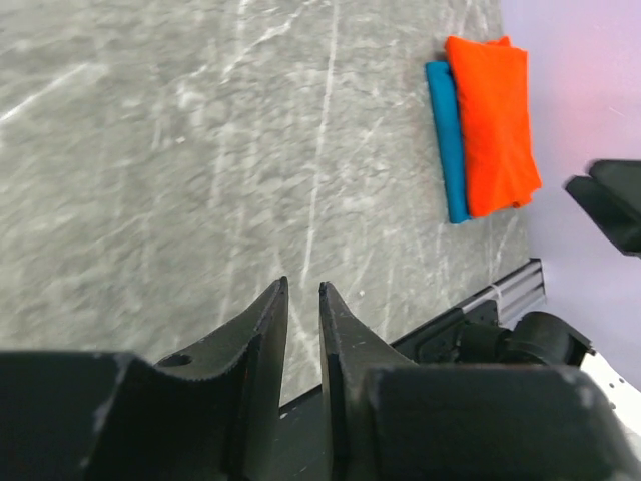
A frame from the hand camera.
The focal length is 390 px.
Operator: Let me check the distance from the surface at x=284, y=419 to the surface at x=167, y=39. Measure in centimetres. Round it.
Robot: approx. 35 cm
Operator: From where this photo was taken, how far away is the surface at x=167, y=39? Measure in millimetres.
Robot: approx. 308 mm
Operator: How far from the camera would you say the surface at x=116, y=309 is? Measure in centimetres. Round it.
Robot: approx. 28 cm
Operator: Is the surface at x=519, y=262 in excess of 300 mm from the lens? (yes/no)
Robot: yes
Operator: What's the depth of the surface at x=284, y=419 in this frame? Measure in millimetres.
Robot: approx. 373 mm
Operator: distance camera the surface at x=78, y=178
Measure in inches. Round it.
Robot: approx. 11 in
